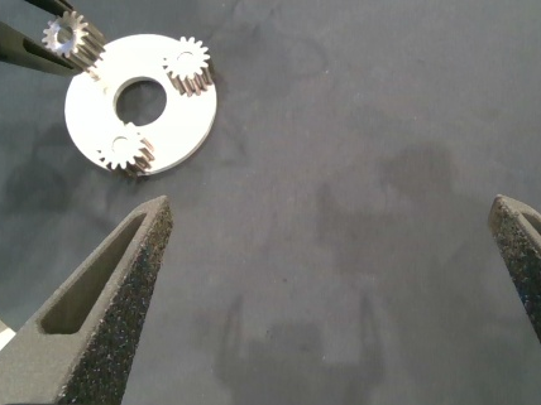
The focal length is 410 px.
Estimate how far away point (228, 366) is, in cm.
33.3
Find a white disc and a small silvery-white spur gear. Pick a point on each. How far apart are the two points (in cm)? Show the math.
White disc: at (130, 63), depth ≈ 37.5 cm
Small silvery-white spur gear: at (125, 153), depth ≈ 34.9 cm
Difference in the image plane ≈ 8.8 cm
Depth difference = 37.5 - 34.9 = 2.6 cm
Straight-line distance = √(difference in the image plane² + depth difference²) = √(8.8² + 2.6²) = 9.2 cm
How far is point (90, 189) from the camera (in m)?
0.36
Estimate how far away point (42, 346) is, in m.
0.07
